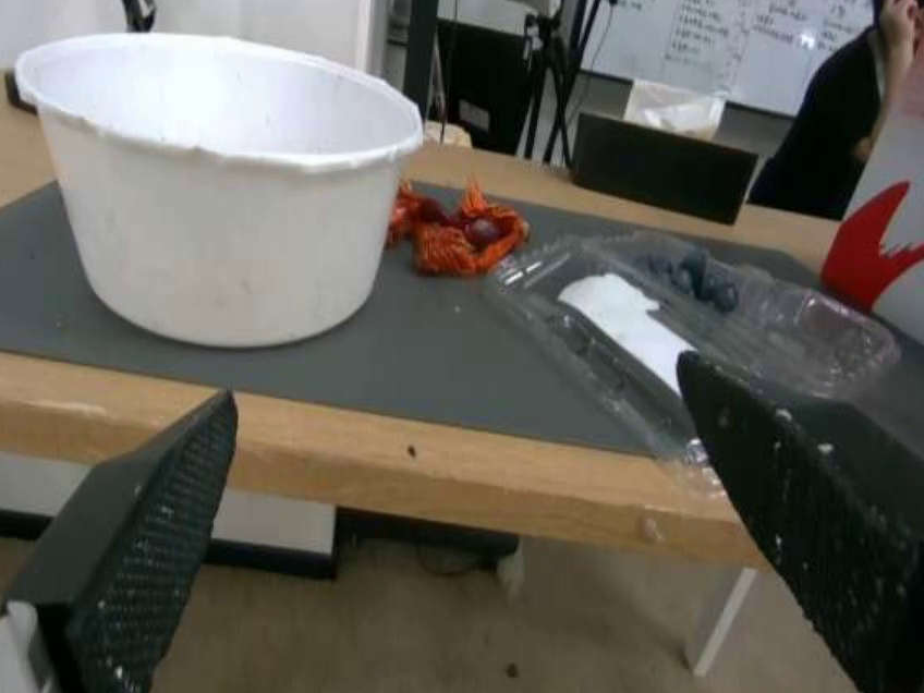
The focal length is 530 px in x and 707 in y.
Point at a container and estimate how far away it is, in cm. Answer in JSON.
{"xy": [226, 167], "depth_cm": 23.5}
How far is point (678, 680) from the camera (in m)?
1.13
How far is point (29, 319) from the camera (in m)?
0.28
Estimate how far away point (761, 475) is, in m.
0.09
